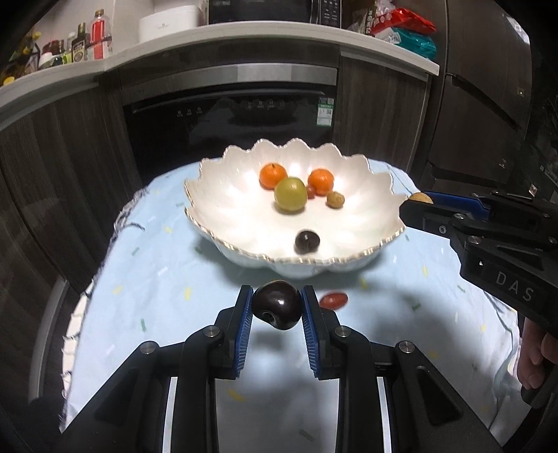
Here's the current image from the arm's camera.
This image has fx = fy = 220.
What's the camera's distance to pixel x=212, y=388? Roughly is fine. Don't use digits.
Five centimetres

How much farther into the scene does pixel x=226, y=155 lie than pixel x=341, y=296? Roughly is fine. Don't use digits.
Twelve centimetres

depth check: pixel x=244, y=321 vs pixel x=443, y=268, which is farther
Pixel x=443, y=268

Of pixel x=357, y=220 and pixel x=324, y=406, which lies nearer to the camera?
Pixel x=324, y=406

